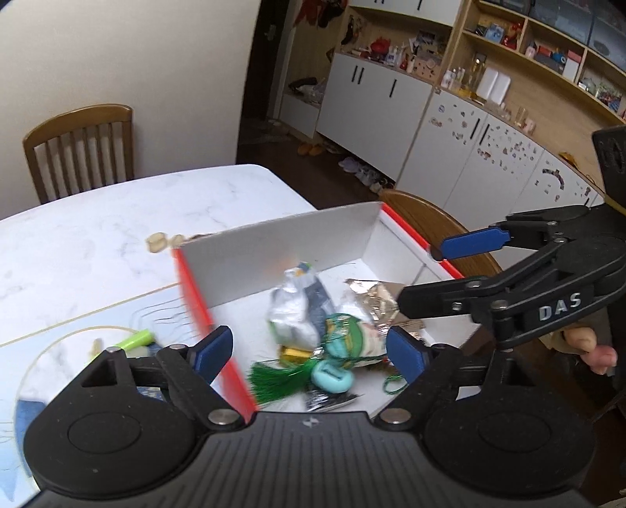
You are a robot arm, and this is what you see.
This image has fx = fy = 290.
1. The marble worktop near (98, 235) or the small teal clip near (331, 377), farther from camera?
marble worktop
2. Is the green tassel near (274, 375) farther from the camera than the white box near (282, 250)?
no
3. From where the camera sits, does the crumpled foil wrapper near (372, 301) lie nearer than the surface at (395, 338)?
no
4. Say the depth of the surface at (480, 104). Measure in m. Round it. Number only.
1.54
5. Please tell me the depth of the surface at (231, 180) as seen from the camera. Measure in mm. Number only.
562
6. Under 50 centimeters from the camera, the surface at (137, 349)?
yes
